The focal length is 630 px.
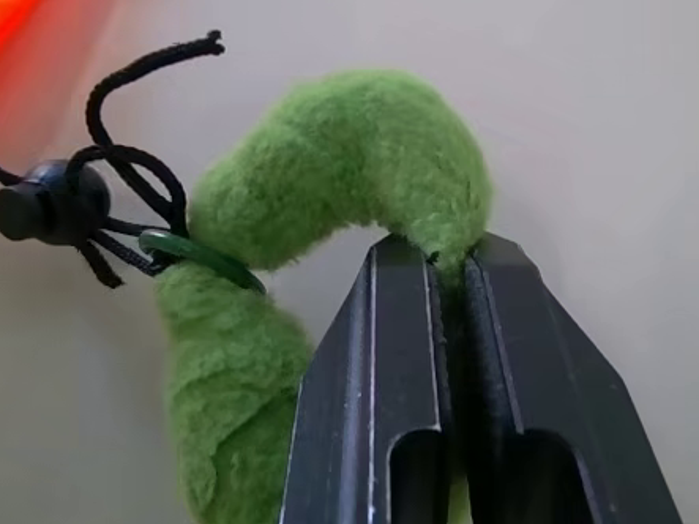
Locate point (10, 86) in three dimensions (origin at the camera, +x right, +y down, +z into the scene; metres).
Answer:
(-0.082, -0.043, 0.151)

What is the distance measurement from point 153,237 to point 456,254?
49mm

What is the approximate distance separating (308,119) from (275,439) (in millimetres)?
46

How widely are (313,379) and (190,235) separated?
0.135 ft

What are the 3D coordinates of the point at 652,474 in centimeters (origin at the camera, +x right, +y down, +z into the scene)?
(2.8, 2.0, 5.8)

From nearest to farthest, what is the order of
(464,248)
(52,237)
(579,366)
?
1. (579,366)
2. (464,248)
3. (52,237)

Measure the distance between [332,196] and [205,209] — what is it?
0.020 meters

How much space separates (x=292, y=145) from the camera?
0.095 metres

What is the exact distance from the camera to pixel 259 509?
0.079m

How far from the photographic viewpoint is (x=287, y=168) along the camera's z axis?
9.5 cm

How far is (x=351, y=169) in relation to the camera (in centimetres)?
9.4

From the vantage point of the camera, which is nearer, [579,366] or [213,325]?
[579,366]

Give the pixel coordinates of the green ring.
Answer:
(336, 158)

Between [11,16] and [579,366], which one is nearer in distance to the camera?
[579,366]

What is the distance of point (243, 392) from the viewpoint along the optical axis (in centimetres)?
8.4

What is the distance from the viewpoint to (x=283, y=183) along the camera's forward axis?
0.315 ft

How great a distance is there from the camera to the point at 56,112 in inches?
5.74

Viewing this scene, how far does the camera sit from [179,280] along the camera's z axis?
0.097m
